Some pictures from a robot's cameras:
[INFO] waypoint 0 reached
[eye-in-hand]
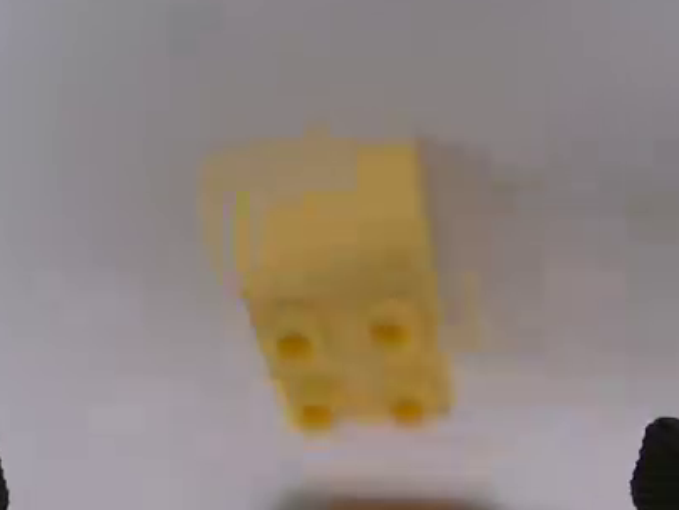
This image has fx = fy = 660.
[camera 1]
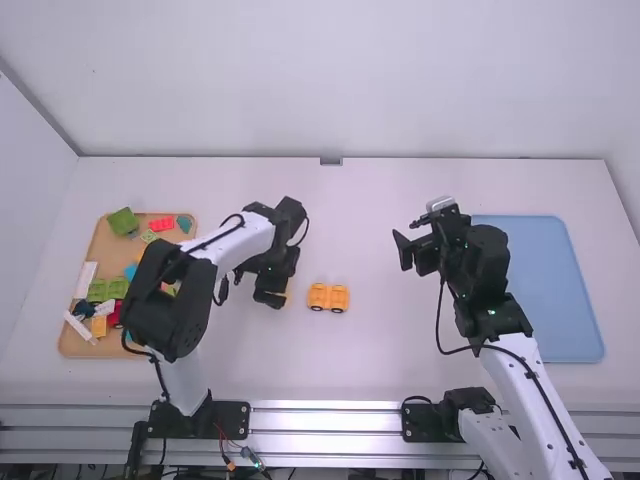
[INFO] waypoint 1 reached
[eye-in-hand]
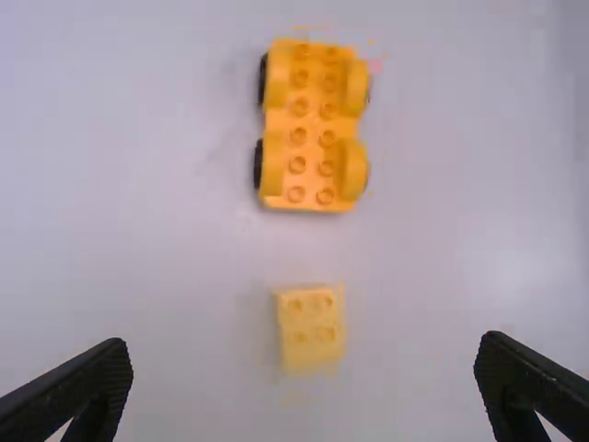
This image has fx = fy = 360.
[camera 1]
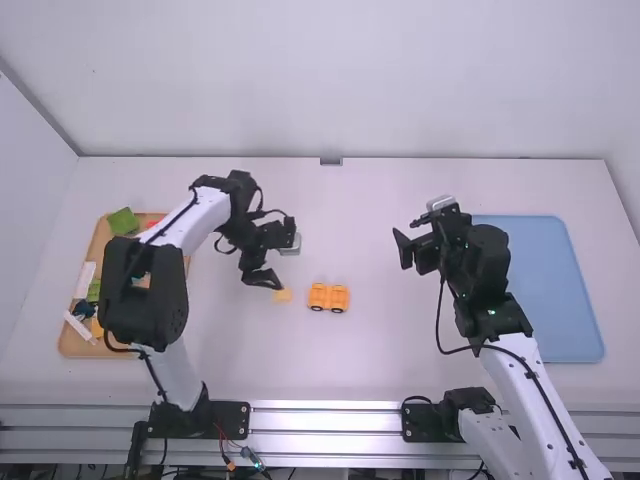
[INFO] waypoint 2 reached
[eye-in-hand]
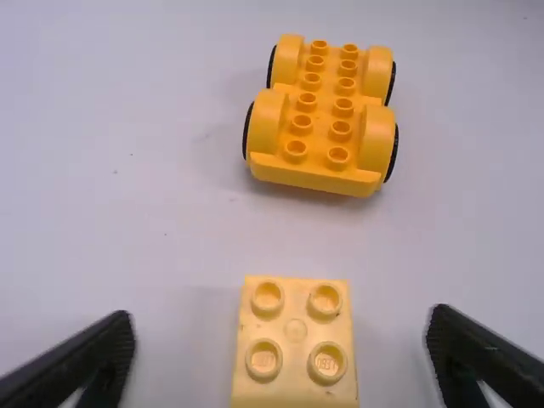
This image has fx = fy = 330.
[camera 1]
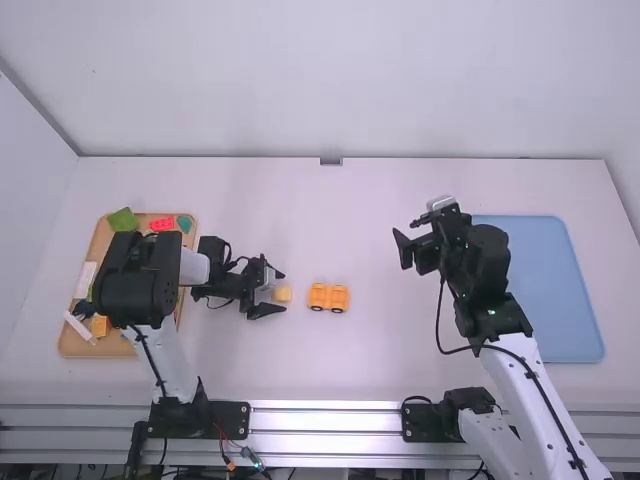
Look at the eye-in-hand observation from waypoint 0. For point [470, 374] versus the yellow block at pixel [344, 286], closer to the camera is the yellow block at pixel [344, 286].
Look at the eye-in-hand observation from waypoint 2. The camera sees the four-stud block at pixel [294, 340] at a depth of nine centimetres.
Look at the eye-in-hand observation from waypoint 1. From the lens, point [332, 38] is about twenty-three centimetres away.
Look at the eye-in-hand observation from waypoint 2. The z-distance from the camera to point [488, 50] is twenty-three centimetres.
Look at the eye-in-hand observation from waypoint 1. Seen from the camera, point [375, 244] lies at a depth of twenty-two centimetres.
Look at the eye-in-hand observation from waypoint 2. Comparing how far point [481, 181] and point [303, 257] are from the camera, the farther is point [481, 181].
